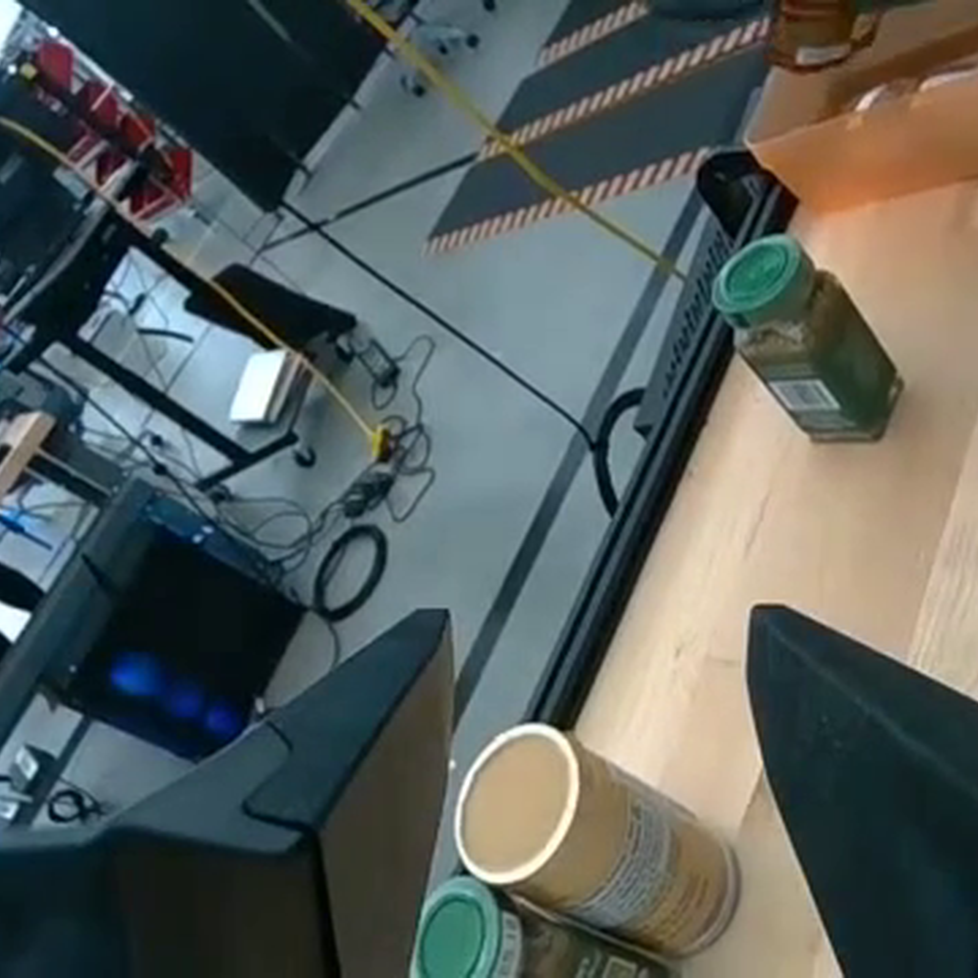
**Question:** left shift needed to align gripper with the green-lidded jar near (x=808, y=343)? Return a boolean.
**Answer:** False

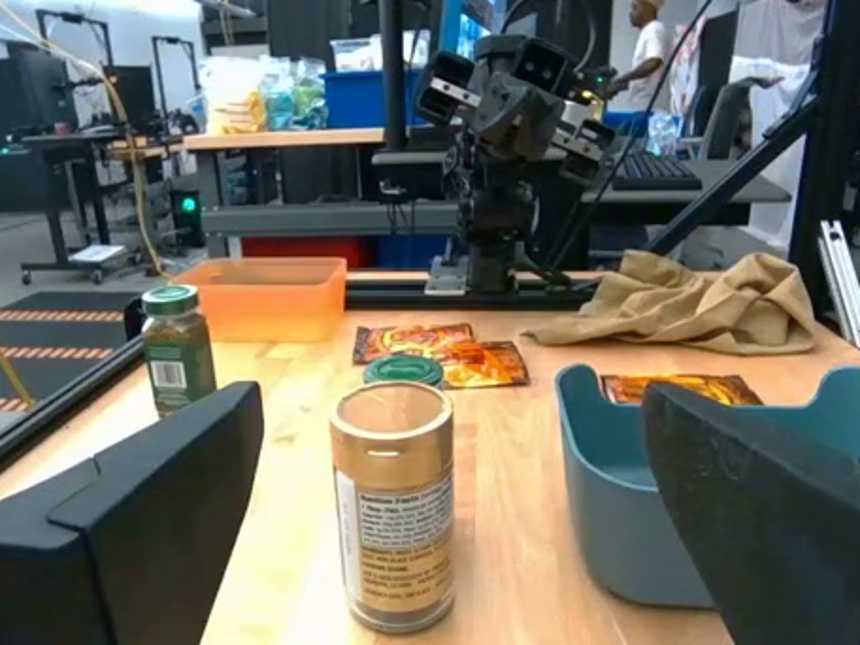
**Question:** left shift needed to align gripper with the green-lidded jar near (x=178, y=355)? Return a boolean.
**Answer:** True

